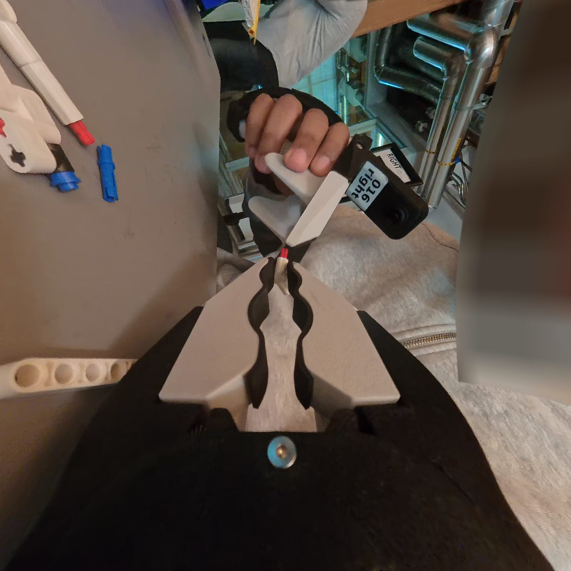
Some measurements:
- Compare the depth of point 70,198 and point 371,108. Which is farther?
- Point 371,108
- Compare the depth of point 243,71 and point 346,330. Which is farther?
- Point 243,71
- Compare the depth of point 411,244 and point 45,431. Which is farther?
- Point 411,244
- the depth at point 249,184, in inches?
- 10.2 in
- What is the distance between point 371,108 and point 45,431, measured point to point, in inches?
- 190.9 in
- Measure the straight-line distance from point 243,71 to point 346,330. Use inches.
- 83.8 in
